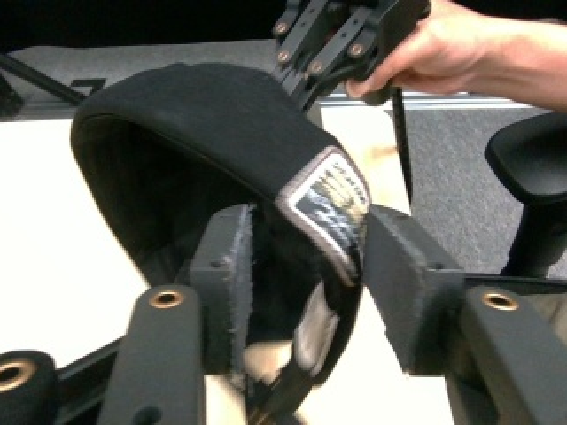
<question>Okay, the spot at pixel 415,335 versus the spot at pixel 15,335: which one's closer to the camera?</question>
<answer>The spot at pixel 415,335.</answer>
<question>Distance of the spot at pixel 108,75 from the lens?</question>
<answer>159.1 cm.</answer>
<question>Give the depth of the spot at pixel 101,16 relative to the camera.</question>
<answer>148.0 cm.</answer>
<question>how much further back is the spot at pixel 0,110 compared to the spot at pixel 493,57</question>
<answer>125.4 cm.</answer>
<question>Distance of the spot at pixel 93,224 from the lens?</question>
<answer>36.1 cm.</answer>
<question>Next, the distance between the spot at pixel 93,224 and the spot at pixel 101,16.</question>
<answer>146.3 cm.</answer>
